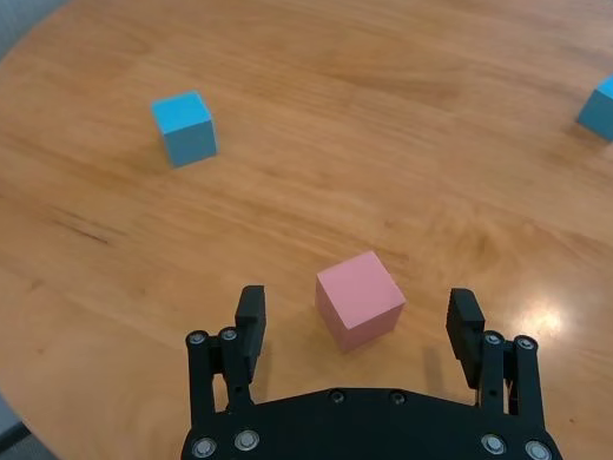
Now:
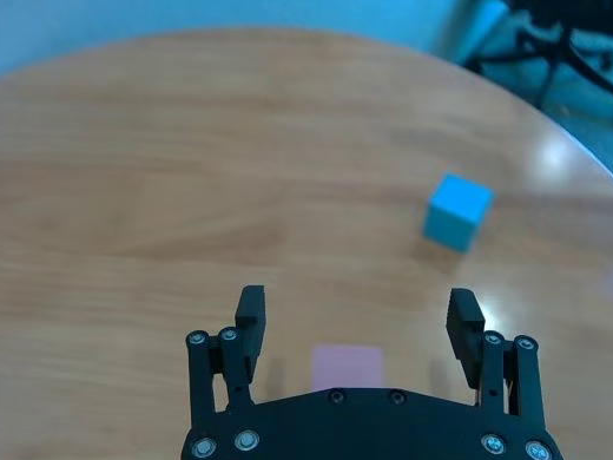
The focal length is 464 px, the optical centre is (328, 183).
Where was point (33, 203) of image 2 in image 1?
[265, 29]
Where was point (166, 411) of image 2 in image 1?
[363, 174]
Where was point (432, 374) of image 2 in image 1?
[568, 207]
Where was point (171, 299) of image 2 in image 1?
[368, 111]
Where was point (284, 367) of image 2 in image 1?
[452, 172]
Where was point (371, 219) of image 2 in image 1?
[534, 100]
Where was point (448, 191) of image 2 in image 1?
out of view
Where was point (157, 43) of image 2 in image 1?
out of view
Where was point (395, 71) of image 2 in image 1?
[572, 0]
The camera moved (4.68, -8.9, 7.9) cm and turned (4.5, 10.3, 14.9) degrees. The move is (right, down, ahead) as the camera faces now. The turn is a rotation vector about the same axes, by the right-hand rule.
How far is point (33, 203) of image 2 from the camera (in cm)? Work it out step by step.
Match in image 1: (265, 29)
Lens distortion: small
Without the rotation = (265, 29) rotated by (-4.5, -10.3, -14.9) degrees = (146, 94)
Disparity in x = 146 - 33 = 113 px
Pixels from centre = 146 - 328 = -182 px
Depth = (focal length * move right - pixels from centre * move ahead) / disparity = (464 * 4.68 - (-182) * 7.9) / 113 = (2171.52 - (-1437.8)) / 113 = 3609.32 / 113 = 31.9 cm
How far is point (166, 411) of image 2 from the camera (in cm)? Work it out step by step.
Match in image 1: (363, 174)
Lens distortion: small
Without the rotation = (363, 174) rotated by (-4.5, -10.3, -14.9) degrees = (281, 212)
Disparity in y = 212 - 411 = -199 px
Pixels from centre = 212 - 183 = 29 px
Depth = (focal length * move down - pixels from centre * move ahead) / disparity = (464 * (-8.9) - 29 * 7.9) / (-199) = (-4129.6 - 229.1) / (-199) = -4358.7 / (-199) = 21.9 cm
